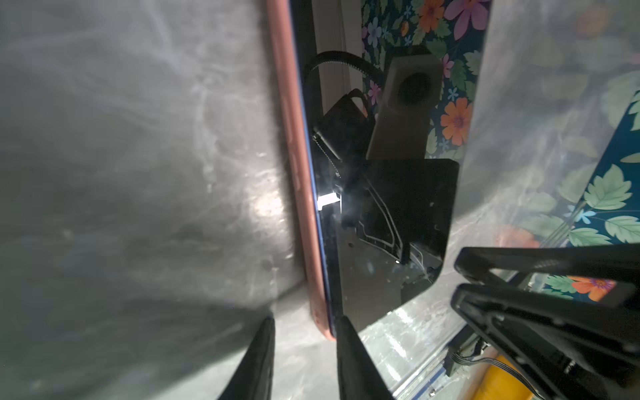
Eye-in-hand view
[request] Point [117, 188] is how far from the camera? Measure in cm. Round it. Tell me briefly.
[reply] Seen from the camera, point [117, 188] lies at a depth of 5 centimetres.
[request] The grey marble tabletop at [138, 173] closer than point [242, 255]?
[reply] yes
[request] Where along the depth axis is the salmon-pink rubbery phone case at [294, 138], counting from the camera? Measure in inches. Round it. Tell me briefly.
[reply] The salmon-pink rubbery phone case at [294, 138] has a depth from the camera of 3 inches.
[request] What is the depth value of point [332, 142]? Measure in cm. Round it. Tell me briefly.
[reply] Point [332, 142] has a depth from the camera of 7 centimetres.
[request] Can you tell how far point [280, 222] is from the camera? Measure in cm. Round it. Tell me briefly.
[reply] The range from the camera to point [280, 222] is 8 centimetres.
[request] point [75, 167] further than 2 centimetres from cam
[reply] yes
